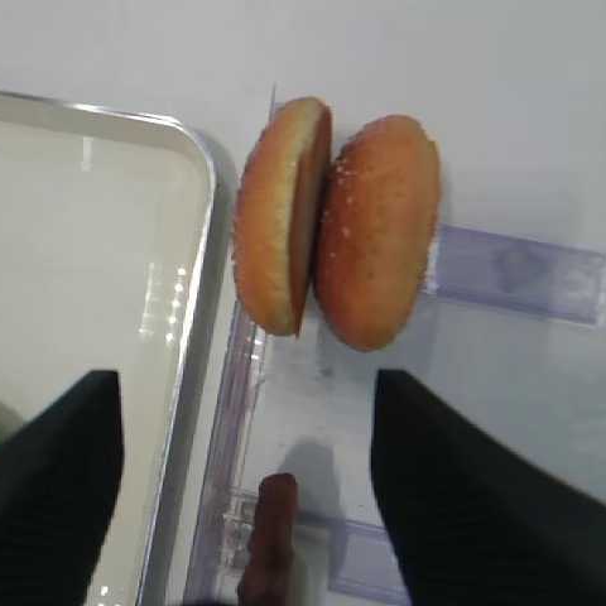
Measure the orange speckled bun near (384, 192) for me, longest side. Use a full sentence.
The longest measurement of the orange speckled bun near (384, 192) is around 0.086 m.
